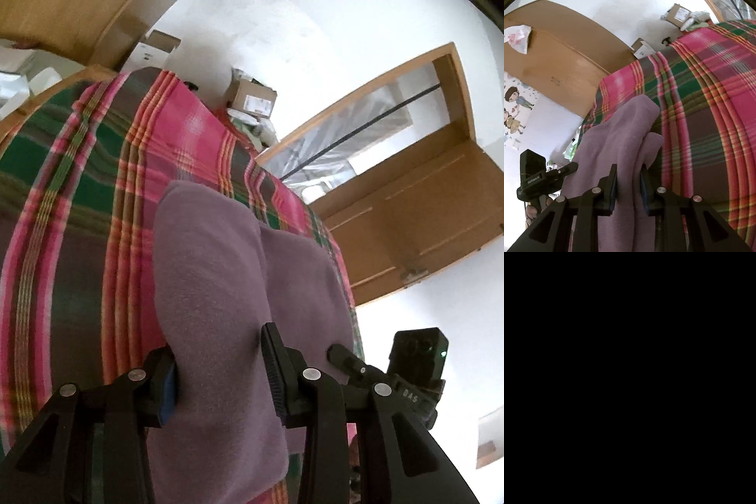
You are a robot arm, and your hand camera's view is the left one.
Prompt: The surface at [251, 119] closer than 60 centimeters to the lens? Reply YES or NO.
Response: NO.

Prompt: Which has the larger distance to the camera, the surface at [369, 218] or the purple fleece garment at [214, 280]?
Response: The surface at [369, 218].

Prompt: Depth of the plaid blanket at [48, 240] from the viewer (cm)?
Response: 11.7 centimeters.

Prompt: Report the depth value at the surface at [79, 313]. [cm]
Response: 12.0 centimeters.

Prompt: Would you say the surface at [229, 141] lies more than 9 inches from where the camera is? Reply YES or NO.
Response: YES.

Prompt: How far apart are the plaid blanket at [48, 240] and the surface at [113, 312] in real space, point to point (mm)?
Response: 69 millimeters.

